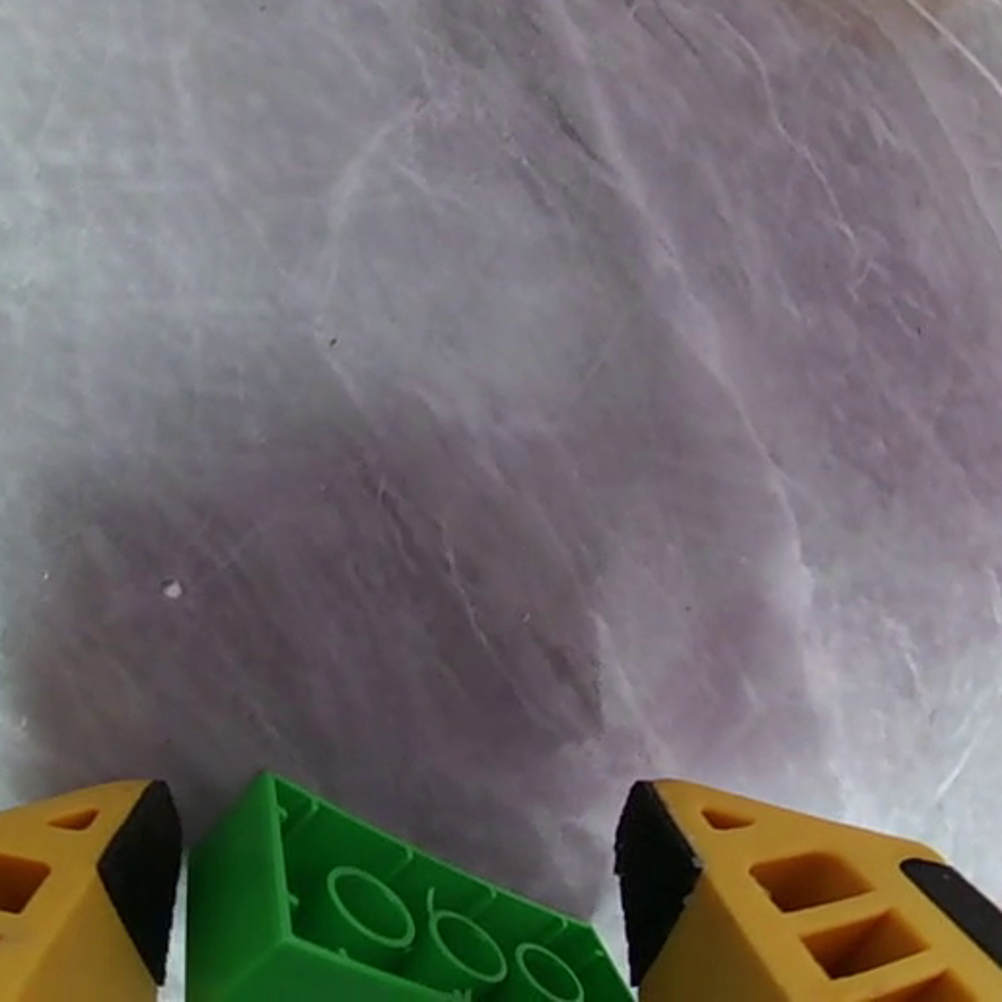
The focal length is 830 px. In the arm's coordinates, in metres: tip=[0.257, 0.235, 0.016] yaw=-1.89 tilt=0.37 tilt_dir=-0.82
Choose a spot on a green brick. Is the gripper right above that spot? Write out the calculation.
Green brick: at (310, 905)
Spot straight below the gripper: (411, 826)
Offset right in the image ≈ -0.014 m
Offset up in the image ≈ 0.000 m
Image right, in the arm's axes = (cos(yaw), sin(yaw)) = (cos(-1.89), sin(-1.89)) = (-0.314, -0.949)
Image up, in the arm's axes = (-sin(yaw), cos(yaw)) = (0.949, -0.314)
Move = offset right · image right + offset up · image up = -0.014 · (-0.314, -0.949) + 0.000 · (0.949, -0.314) = (0.004, 0.013) m
Target = tip + move = (0.257, 0.235) + (0.004, 0.013) = (0.261, 0.248) m
Distance to move = √(0.004² + 0.013²) = 0.014 m
Lined up (within 0.02 m)? 0.014 < 0.02, so yes
